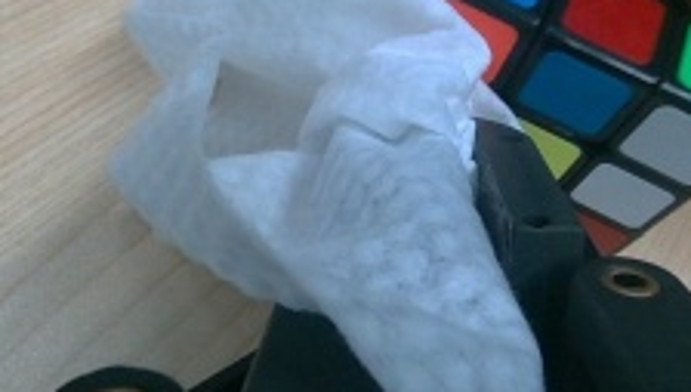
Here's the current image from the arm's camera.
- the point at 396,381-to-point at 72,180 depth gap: 0.071 m
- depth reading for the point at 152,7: 0.101 m
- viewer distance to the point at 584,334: 0.066 m
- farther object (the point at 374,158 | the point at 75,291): The point at 75,291
